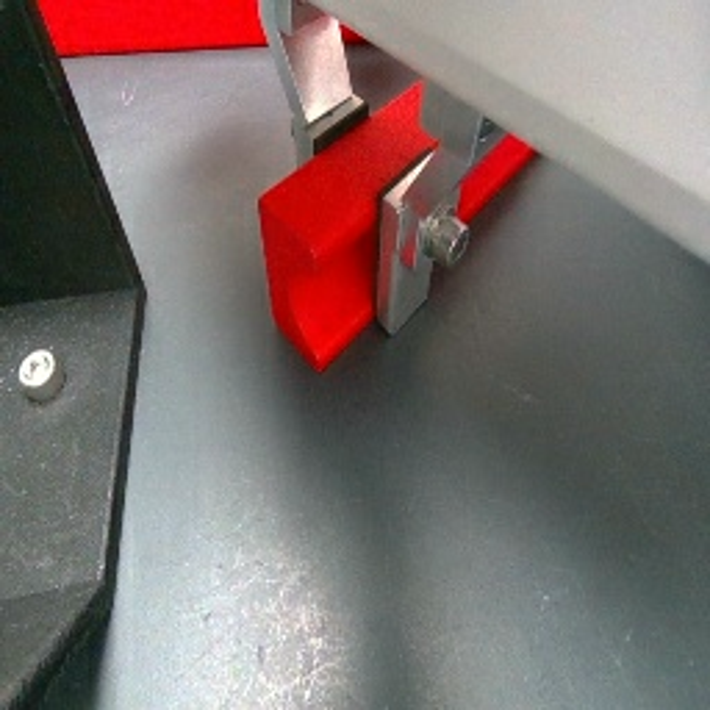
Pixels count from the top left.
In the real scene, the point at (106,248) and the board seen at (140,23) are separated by 138 millimeters, point to point.
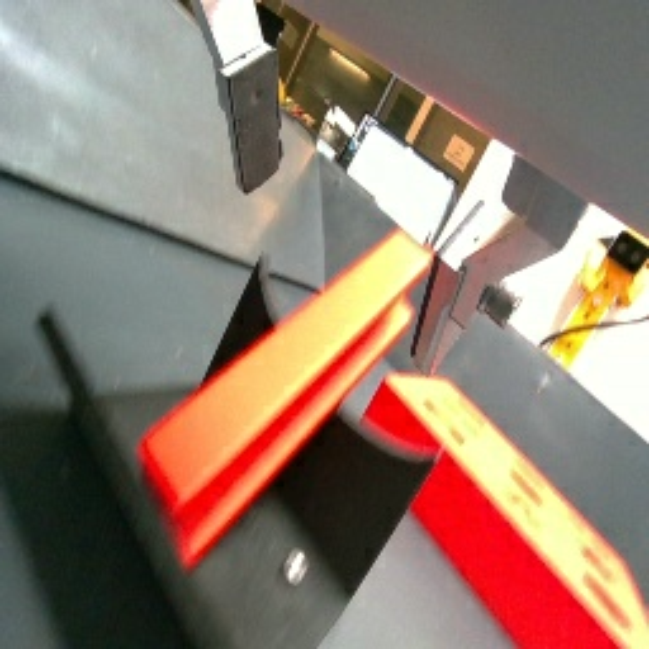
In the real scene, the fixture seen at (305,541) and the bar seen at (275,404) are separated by 81 millimeters, point to point.
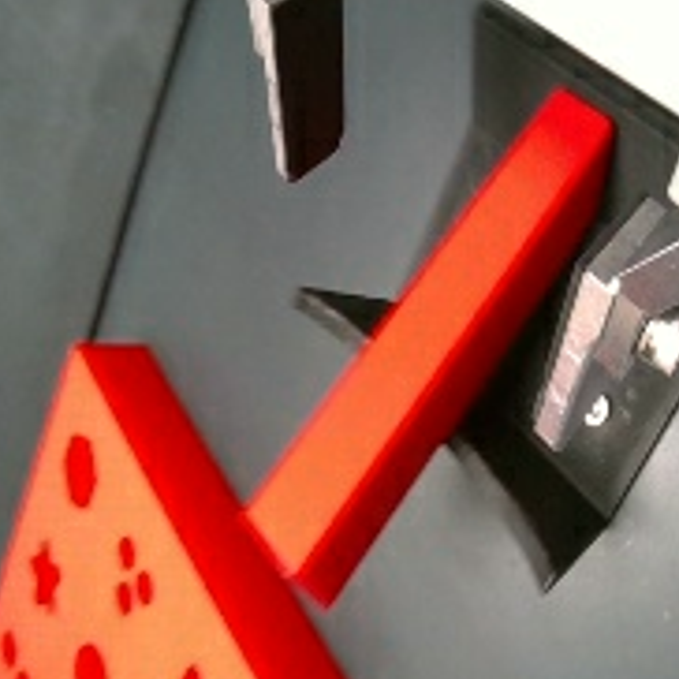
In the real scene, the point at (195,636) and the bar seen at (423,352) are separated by 191 millimeters, point to point.
